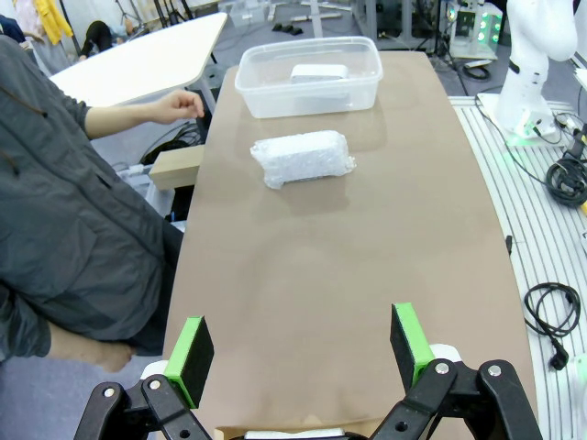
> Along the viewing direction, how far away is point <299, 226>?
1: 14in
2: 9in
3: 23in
3
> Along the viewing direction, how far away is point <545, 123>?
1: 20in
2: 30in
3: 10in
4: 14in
2
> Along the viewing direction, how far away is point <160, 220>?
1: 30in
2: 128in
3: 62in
1
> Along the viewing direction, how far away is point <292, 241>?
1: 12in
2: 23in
2
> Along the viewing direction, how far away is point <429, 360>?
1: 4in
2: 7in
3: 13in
1
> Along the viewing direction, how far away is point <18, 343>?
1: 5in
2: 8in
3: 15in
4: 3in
3
